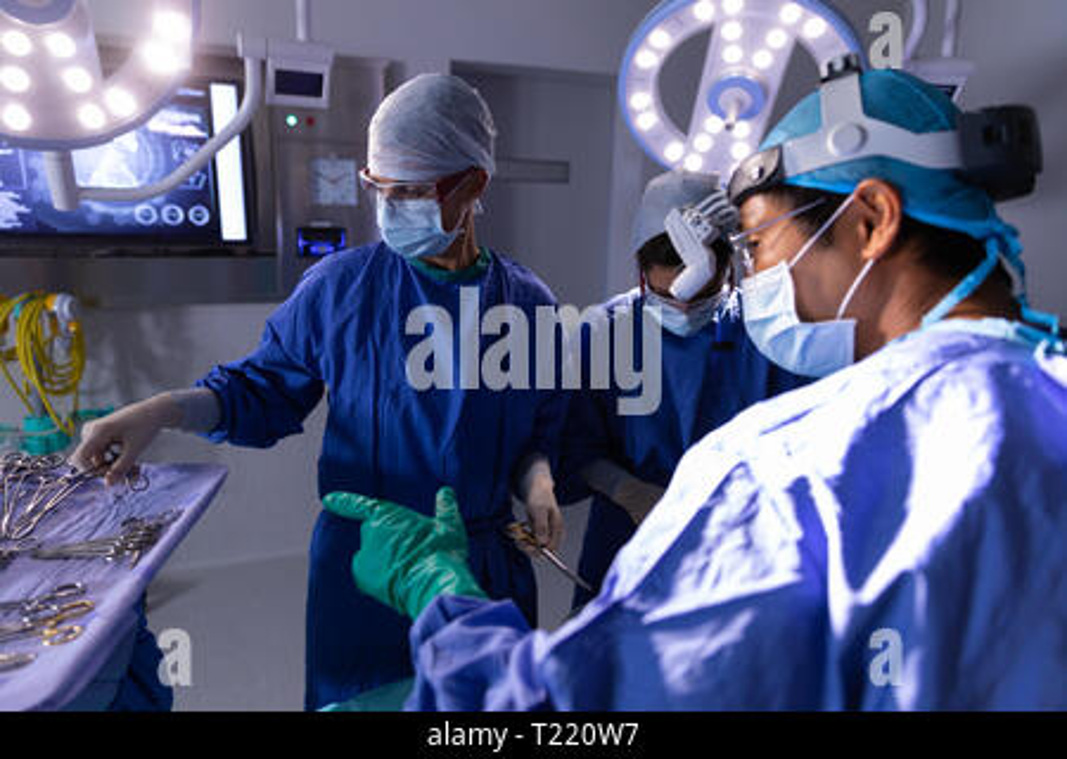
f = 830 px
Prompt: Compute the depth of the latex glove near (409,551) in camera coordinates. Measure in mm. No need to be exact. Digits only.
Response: 948

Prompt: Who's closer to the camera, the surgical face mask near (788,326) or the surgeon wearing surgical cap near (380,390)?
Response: surgical face mask

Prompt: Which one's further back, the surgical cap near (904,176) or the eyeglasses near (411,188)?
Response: eyeglasses

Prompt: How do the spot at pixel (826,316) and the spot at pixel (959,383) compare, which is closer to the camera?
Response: spot at pixel (959,383)

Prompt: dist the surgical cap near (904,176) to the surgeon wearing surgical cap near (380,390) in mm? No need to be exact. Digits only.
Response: 806

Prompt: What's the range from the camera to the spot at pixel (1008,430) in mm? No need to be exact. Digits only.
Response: 665

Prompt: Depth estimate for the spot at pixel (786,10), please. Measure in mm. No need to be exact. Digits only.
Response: 1016

